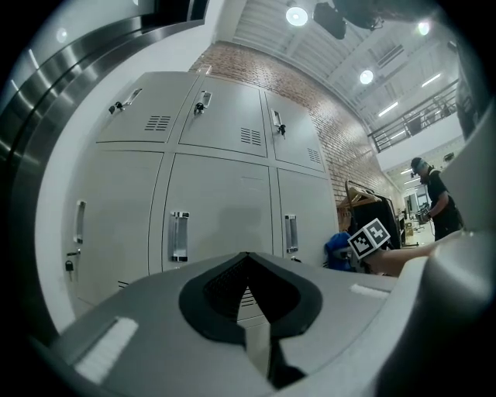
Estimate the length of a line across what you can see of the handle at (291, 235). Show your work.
Physical size ≈ 10.6 cm
Edges: (290, 214), (292, 251)
Size in pixels = √((292 - 290)² + (251 - 214)²) = 37 px
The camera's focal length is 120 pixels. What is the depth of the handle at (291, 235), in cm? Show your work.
Distance = focal length · physical size / size in pixels = 120 · 10.6 / 37 = 34.4 cm
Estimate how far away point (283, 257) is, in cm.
29.1
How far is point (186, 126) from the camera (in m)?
0.29
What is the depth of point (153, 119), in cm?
25.8
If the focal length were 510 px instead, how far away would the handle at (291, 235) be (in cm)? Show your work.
Distance = focal length · physical size / size in pixels = 510 · 10.6 / 37 = 146.1 cm
